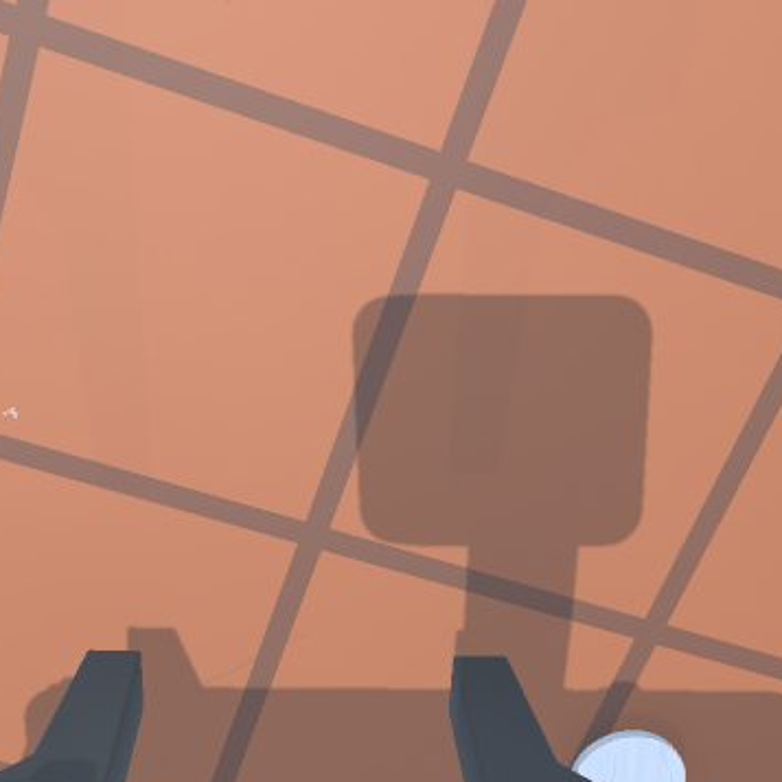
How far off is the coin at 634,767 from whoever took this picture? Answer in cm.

Measured from the camera, the coin at 634,767 is 15.3 centimeters away.

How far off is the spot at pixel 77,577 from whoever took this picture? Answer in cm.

Measured from the camera, the spot at pixel 77,577 is 14.1 centimeters away.

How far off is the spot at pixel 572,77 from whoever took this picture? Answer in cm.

Measured from the camera, the spot at pixel 572,77 is 11.9 centimeters away.

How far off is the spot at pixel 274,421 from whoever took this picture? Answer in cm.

Measured from the camera, the spot at pixel 274,421 is 13.3 centimeters away.

